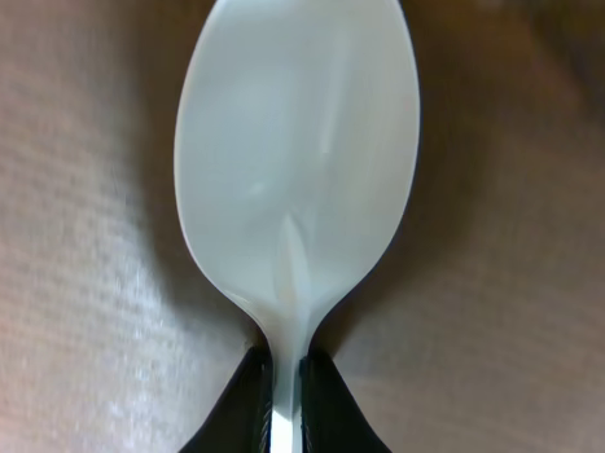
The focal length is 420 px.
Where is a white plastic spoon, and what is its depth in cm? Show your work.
Position in the image: (297, 133)
Edge pixels: (180, 220), (399, 220)
Size in pixels = 399 - 180 = 219 px
Physical size ≈ 4.2 cm
Depth = focal length * physical size / size in pixels = 420 * 4.2 / 219 = 8.1 cm
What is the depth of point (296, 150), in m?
0.075
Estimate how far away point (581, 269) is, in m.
0.084
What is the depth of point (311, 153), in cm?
7.5
